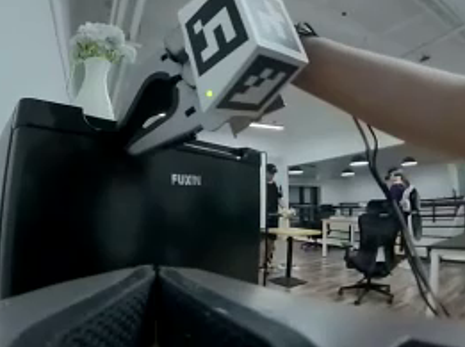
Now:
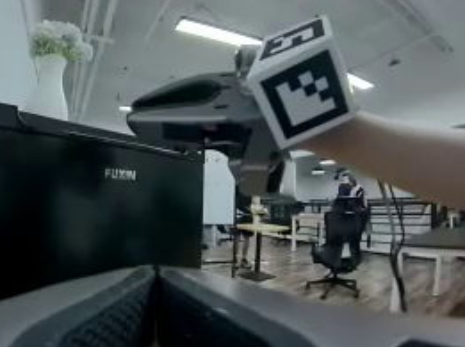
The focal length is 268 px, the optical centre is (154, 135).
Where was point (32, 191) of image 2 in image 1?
[95, 198]
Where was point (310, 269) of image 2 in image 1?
[342, 274]
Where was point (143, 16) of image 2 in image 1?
[168, 20]
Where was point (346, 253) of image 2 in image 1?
[380, 257]
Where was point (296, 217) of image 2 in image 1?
[327, 221]
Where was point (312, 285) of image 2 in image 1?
[345, 291]
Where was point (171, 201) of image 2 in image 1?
[230, 206]
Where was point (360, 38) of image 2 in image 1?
[388, 34]
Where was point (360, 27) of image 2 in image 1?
[388, 23]
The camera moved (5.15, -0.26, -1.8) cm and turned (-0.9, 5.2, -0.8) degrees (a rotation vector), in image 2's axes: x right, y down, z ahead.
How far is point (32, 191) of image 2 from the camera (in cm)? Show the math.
Match in image 1: (95, 198)
Lens distortion: too large to triangulate
Depth by eye ≈ 29.7 cm
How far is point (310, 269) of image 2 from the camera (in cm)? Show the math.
Match in image 1: (342, 274)
Lens distortion: too large to triangulate
Depth by eye ≈ 349.3 cm
